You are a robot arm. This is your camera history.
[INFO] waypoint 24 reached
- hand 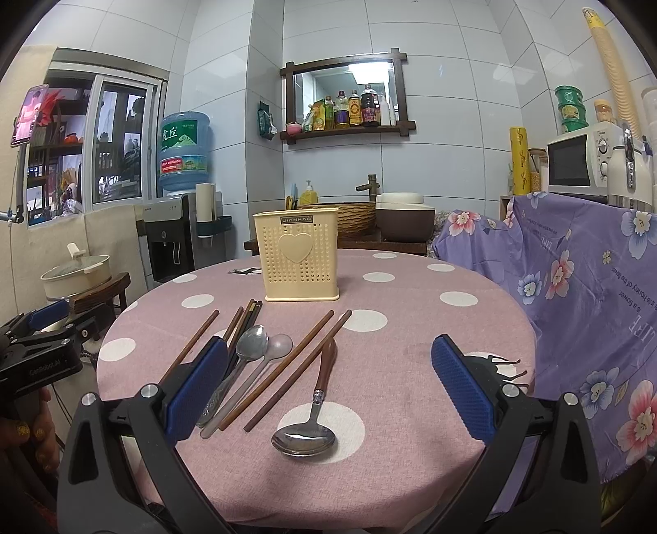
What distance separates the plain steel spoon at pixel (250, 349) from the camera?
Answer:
28.0 centimeters
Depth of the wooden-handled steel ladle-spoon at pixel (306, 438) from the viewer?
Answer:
14.3 centimeters
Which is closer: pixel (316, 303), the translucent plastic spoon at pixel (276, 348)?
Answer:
The translucent plastic spoon at pixel (276, 348)
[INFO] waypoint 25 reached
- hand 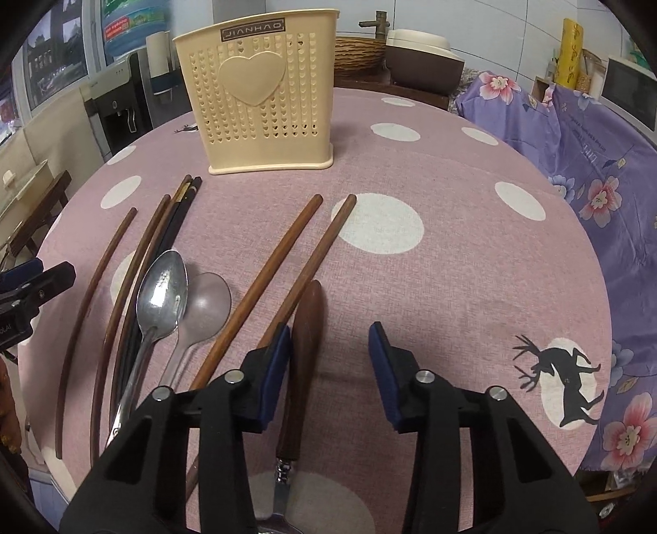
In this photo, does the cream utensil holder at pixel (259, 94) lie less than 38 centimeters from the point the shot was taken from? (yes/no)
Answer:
Yes
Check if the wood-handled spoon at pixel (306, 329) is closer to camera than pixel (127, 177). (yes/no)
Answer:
Yes
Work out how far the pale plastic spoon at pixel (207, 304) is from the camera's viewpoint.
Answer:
13.2 centimeters
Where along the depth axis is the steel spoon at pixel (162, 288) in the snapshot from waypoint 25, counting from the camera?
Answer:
12.9 centimeters
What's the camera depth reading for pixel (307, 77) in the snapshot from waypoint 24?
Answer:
125.4 centimeters
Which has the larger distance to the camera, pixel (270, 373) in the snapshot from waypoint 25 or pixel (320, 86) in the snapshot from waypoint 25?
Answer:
Pixel (320, 86) in the snapshot from waypoint 25
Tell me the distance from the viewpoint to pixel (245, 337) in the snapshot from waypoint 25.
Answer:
12.8 centimeters
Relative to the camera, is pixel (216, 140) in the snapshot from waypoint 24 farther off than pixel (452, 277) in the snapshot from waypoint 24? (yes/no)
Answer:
Yes
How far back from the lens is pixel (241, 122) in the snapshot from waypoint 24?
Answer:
103.0 centimeters
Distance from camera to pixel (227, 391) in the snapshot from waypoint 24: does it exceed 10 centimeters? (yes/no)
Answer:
Yes
